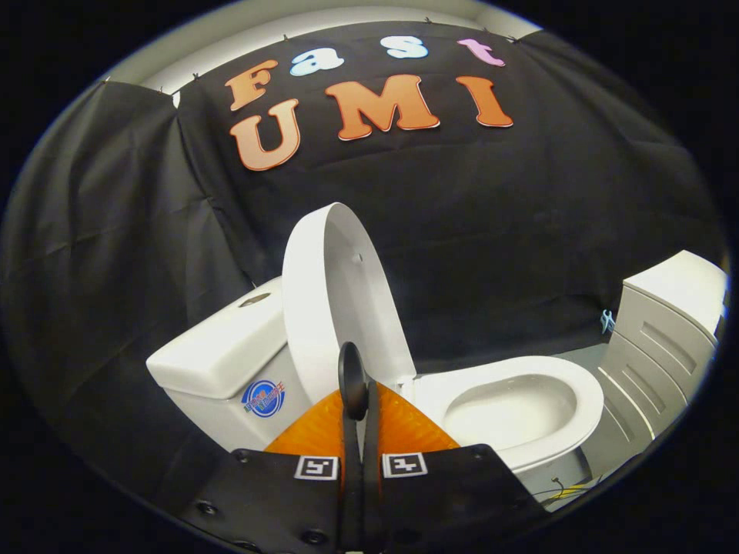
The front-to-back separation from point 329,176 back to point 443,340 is 9.2 inches.
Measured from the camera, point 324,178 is 35.8 inches away.
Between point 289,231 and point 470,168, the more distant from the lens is point 289,231.
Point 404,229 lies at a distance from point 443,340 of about 24.5 inches.
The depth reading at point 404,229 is 37.5 inches.
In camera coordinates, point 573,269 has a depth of 36.1 inches.
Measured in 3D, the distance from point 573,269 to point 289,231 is 52.0 inches.
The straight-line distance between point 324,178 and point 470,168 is 22.5 inches.
